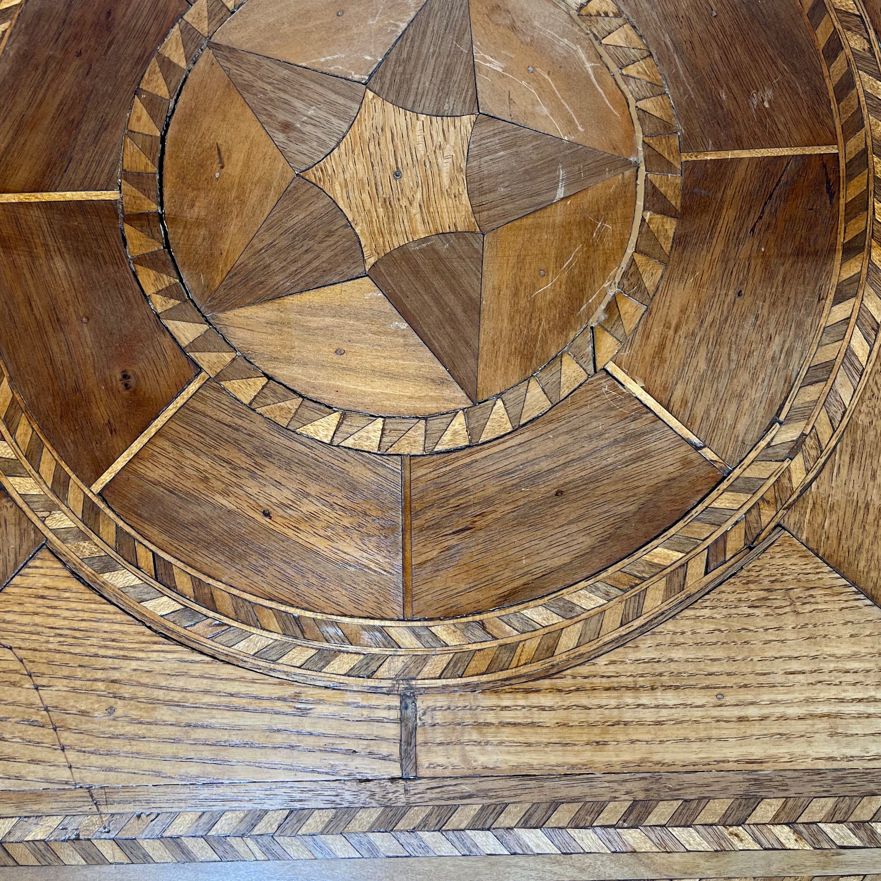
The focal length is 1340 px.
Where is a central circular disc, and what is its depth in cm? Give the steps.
Position in the image: (401, 180)
Edge pixels: (167, 221), (640, 138)
Size in pixels = sqrt((640 - 167)^2 + (221 - 138)^2) = 480 px
Actual size ≈ 17.3 cm
Distance from the camera = focal length * actual size / size in pixels = 1340 * 17.3 / 480 = 48.3 cm
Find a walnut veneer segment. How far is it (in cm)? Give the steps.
Position in the image: (740, 293)
Edge pixels: (697, 434), (782, 159)
Size in pixels = sqrt((782 - 697)^2 + (434 - 159)^2) = 288 px
Actual size ≈ 10.3 cm
Distance from the camera = focal length * actual size / size in pixels = 1340 * 10.3 / 288 = 47.9 cm
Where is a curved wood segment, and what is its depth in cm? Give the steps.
Position in the image: (268, 509)
Edge pixels: (133, 457), (399, 561)
Size in pixels = sqrt((399 - 133)^2 + (561 - 457)^2) = 286 px
Actual size ≈ 10.2 cm
Distance from the camera = focal length * actual size / size in pixels = 1340 * 10.2 / 286 = 47.8 cm
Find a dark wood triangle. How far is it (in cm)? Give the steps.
Position in the image: (439, 297)
Edge pixels: (418, 240), (476, 398)
Size in pixels = sqrt((476 - 418)^2 + (398 - 240)^2) = 168 px
Actual size ≈ 6.0 cm
Distance from the camera = focal length * actual size / size in pixels = 1340 * 6.0 / 168 = 47.9 cm
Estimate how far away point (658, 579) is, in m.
0.47
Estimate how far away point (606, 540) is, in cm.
47.0
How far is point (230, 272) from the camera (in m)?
0.48
